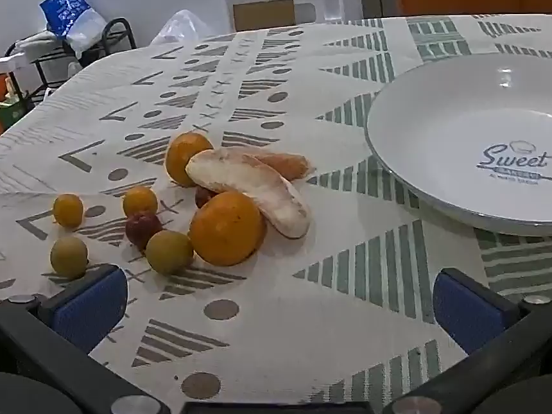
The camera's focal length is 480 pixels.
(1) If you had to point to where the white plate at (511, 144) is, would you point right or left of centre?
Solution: right
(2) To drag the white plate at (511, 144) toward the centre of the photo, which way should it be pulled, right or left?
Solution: left
